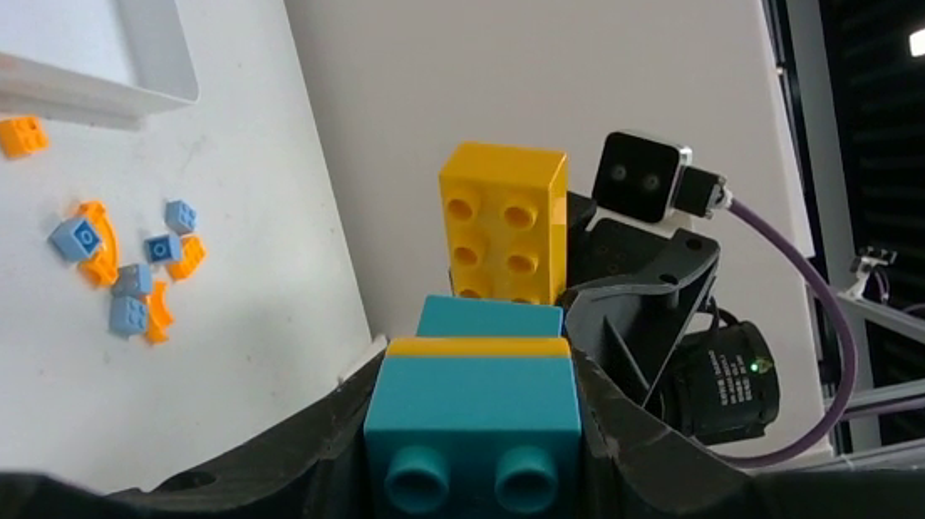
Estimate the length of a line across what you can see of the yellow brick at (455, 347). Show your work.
Real span ≈ 3.2 cm
Endpoints: (389, 347), (568, 347)
Span in pixels = 568 − 389 = 179 px
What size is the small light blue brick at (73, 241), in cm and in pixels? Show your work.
Real span ≈ 1.9 cm
Endpoints: (59, 252), (92, 227)
Span in pixels = √((92 − 59)² + (252 − 227)²) = 41 px
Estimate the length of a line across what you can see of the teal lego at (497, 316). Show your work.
Real span ≈ 3.1 cm
Endpoints: (421, 316), (562, 316)
Span in pixels = 562 − 421 = 141 px
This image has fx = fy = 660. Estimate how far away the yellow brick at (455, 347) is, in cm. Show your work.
Distance from the camera = focal length × real span ÷ span in pixels = 660 × 3.2 ÷ 179 = 11.8 cm
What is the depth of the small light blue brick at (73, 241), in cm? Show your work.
Distance from the camera = focal length × real span ÷ span in pixels = 660 × 1.9 ÷ 41 = 30.6 cm
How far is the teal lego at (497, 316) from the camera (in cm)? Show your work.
Distance from the camera = focal length × real span ÷ span in pixels = 660 × 3.1 ÷ 141 = 14.5 cm
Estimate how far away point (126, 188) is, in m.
0.37
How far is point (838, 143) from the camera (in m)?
3.55
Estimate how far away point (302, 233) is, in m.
0.64
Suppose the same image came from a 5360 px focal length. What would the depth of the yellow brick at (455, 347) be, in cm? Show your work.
Distance from the camera = focal length × real span ÷ span in pixels = 5360 × 3.2 ÷ 179 = 95.8 cm
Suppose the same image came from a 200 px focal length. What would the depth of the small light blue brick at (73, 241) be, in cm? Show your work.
Distance from the camera = focal length × real span ÷ span in pixels = 200 × 1.9 ÷ 41 = 9.3 cm
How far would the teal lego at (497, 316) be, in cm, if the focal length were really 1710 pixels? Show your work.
Distance from the camera = focal length × real span ÷ span in pixels = 1710 × 3.1 ÷ 141 = 37.6 cm
